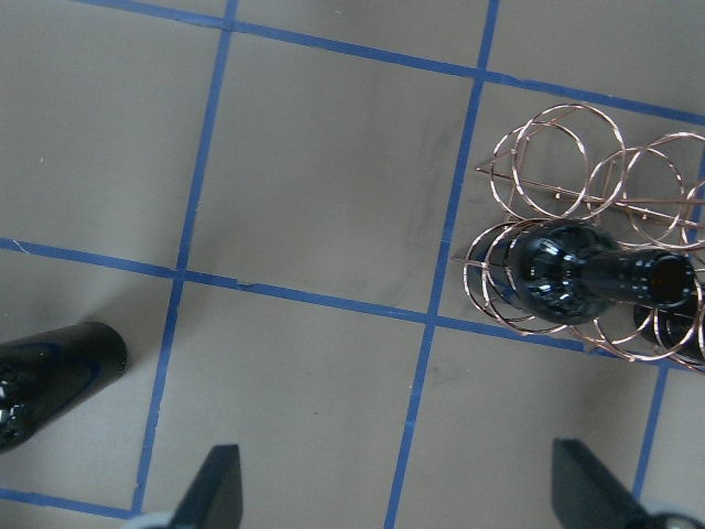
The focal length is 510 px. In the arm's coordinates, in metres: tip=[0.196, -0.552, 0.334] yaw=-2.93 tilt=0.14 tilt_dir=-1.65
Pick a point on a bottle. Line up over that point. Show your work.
Bottle: at (52, 369)
Spot straight below the gripper: (355, 333)
Offset right in the picture: about -0.221 m
Offset up in the picture: about -0.007 m
Picture right, in the arm's axes = (cos(yaw), sin(yaw)) = (cos(-2.93), sin(-2.93)) = (-0.978, -0.210)
Picture up, in the arm's axes = (-sin(yaw), cos(yaw)) = (0.210, -0.978)
Move = offset right * picture right + offset up * picture up = -0.221 * (-0.978, -0.210) + (-0.007) * (0.210, -0.978) = (0.215, 0.053) m
New position = tip + move = (0.196, -0.552) + (0.215, 0.053) = (0.411, -0.499) m
Distance to move = sqrt(0.215^2 + 0.053^2) = 0.221 m
Lined up before the move (within 0.02 m)? 0.221 >= 0.02, so no
